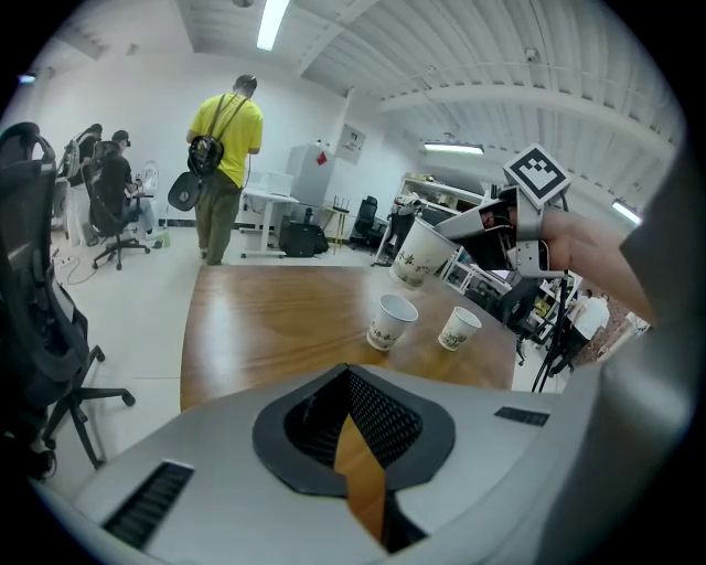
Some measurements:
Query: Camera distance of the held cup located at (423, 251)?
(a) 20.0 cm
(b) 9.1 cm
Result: (a) 20.0 cm
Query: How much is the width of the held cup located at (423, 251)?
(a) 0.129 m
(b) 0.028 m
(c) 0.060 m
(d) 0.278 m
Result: (c) 0.060 m
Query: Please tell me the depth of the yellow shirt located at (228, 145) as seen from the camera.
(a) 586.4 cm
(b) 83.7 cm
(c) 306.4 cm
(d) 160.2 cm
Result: (b) 83.7 cm
